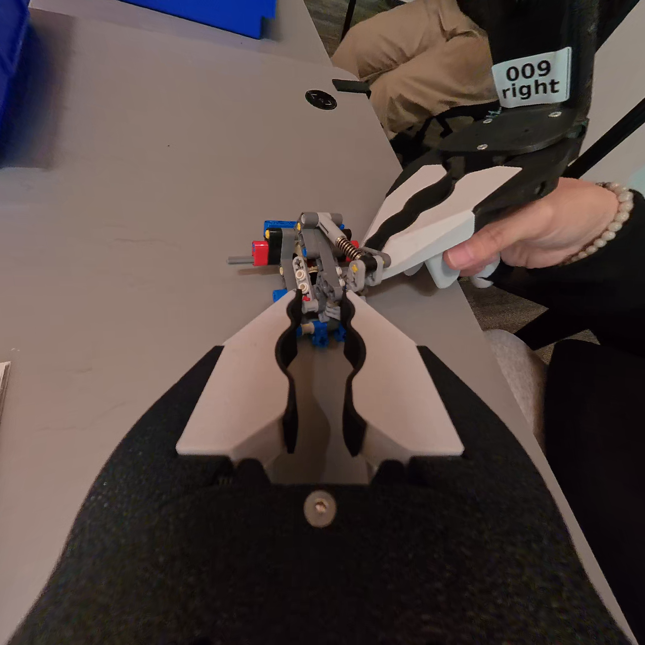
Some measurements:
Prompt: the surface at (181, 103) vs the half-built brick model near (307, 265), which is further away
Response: surface at (181, 103)

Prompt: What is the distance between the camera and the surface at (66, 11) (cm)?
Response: 29.5

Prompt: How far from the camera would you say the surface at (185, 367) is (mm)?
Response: 148

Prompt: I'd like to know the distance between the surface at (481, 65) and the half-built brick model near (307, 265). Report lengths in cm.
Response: 87.9

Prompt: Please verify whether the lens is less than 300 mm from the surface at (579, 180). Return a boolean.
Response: true

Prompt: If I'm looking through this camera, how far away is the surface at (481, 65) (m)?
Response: 0.662

